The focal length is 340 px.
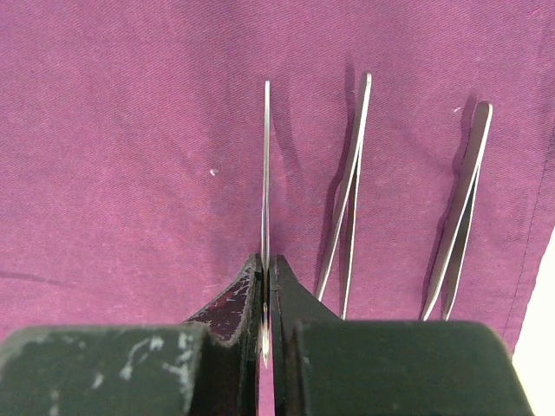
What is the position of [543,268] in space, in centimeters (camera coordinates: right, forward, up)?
(12.6, 16.0, -2.7)

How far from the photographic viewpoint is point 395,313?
0.534 feet

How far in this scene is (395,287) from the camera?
15.8cm

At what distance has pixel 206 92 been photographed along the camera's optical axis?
0.131 m

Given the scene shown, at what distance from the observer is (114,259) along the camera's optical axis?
15.2 centimetres

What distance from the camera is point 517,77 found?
5.14 inches

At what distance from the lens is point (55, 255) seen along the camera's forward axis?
15.2 centimetres

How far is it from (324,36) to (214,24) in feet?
0.134

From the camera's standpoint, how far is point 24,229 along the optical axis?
0.148 metres

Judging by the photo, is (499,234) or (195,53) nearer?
(195,53)

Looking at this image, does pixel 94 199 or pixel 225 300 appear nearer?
pixel 225 300

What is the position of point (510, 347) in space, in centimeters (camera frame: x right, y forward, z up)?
(11.9, 17.2, -7.0)

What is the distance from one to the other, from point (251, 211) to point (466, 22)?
0.359ft

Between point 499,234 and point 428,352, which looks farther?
point 499,234

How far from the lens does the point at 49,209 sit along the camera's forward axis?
0.476 ft

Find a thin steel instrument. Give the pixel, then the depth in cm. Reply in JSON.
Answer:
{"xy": [266, 173], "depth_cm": 14.0}

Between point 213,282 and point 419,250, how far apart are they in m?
0.095

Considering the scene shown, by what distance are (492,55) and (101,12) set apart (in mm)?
147
